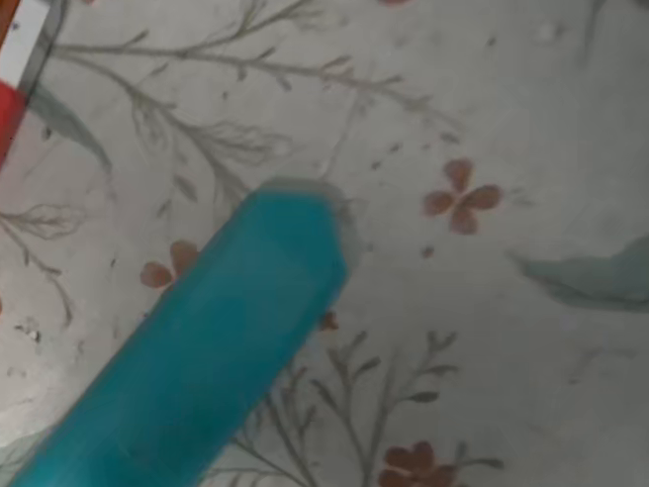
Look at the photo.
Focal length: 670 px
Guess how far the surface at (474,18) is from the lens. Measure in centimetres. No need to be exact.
14 cm.

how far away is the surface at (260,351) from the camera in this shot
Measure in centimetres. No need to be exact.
13 cm.

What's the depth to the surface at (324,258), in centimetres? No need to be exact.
13 cm.

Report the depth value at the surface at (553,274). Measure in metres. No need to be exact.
0.14 m.

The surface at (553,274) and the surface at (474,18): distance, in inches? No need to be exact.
2 in.

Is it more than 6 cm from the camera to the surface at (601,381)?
Yes.

